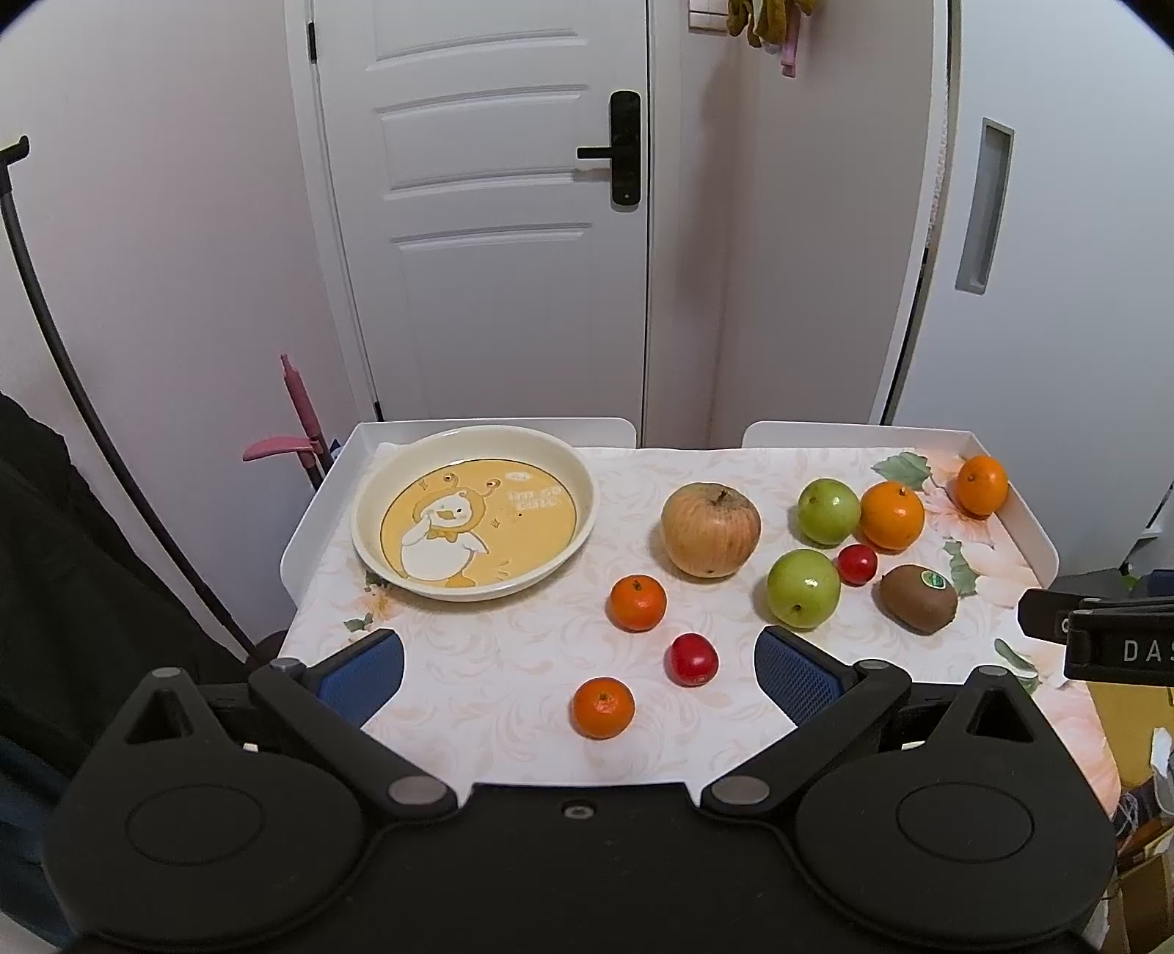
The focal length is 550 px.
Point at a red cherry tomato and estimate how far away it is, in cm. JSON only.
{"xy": [692, 660], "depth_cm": 32.6}
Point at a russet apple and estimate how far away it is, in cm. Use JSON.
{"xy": [711, 528], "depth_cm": 36.3}
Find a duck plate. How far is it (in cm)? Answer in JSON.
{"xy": [473, 511], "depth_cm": 45.5}
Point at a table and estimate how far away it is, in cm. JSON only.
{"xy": [514, 690], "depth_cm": 33.7}
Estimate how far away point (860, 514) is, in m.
0.406
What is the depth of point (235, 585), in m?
0.921
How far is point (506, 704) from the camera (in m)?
0.329
